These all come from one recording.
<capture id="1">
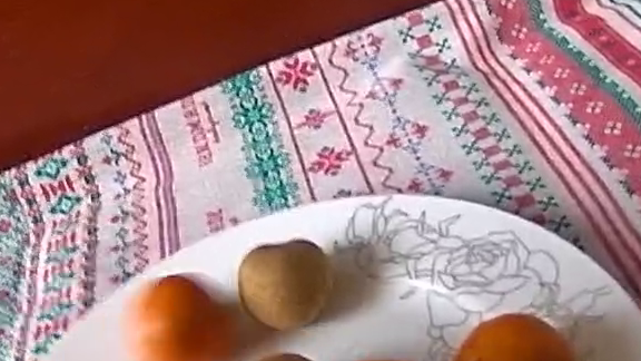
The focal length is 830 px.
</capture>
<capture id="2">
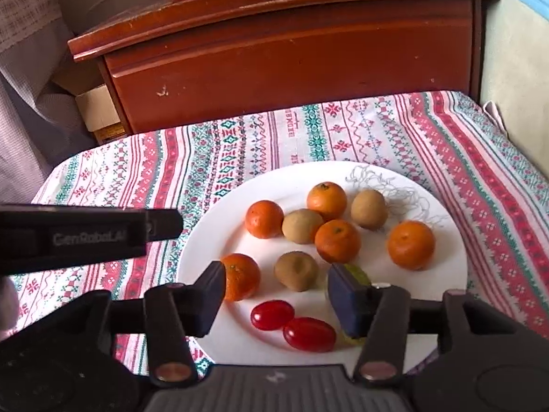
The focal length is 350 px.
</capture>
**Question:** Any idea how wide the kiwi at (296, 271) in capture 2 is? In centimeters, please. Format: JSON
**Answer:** {"value_cm": 3.0}

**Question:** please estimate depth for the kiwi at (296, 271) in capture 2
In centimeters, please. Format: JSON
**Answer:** {"value_cm": 21.4}

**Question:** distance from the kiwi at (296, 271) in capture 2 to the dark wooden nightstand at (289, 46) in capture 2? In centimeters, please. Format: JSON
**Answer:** {"value_cm": 24.1}

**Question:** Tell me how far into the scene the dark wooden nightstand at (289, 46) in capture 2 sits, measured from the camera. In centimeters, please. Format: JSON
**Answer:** {"value_cm": 34.6}

